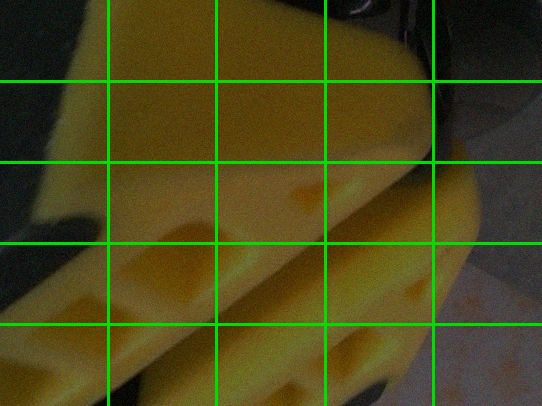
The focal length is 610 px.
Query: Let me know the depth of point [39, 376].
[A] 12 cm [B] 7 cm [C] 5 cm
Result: B
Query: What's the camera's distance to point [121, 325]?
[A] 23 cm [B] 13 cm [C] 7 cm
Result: C
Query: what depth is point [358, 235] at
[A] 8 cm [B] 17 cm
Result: A
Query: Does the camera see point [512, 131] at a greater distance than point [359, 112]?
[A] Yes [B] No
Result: A
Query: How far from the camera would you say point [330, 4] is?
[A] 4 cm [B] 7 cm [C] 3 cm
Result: B
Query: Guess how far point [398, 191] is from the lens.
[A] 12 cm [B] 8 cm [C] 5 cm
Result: B
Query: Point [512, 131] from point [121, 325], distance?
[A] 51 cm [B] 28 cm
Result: A
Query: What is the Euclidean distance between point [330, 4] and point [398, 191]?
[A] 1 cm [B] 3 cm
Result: B
